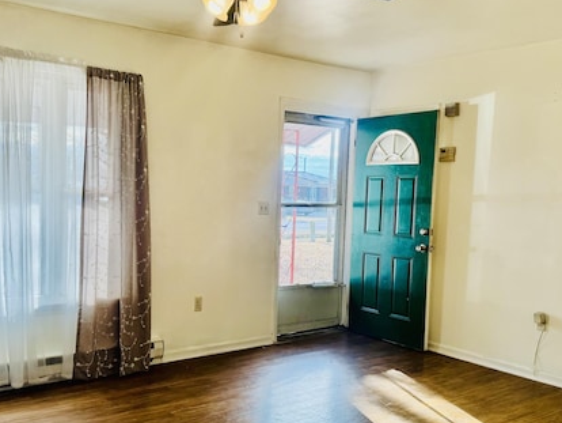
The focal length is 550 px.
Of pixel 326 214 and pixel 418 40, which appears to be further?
pixel 326 214

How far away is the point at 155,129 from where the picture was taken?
4.11 metres

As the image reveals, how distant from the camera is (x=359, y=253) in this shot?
5.25m

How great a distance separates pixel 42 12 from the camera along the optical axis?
3.62 m

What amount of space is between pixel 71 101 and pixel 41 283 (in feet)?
4.05

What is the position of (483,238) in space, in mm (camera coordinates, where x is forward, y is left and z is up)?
(4517, -1643, -226)

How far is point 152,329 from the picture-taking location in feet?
13.6

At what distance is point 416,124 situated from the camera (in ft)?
15.8

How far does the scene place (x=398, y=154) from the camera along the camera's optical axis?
4963mm

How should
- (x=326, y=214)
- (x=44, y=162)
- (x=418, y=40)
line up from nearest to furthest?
(x=44, y=162) → (x=418, y=40) → (x=326, y=214)

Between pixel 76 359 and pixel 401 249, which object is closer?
pixel 76 359

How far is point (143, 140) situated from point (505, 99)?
2.78 metres

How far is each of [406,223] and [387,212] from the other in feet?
0.74

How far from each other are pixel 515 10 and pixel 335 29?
1.15 metres

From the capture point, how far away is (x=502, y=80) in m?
4.40

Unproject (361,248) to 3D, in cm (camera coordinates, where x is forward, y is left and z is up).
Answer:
(523, -76, -35)

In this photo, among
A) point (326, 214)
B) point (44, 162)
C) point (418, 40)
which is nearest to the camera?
point (44, 162)

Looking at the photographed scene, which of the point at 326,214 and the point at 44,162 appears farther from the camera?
the point at 326,214

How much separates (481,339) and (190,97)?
9.96 feet

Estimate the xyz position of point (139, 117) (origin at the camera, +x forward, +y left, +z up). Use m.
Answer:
(3.95, 1.02, 0.67)

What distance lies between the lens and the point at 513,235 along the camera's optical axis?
4.32 m

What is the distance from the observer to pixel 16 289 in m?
3.48

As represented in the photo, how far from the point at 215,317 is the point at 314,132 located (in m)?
1.97
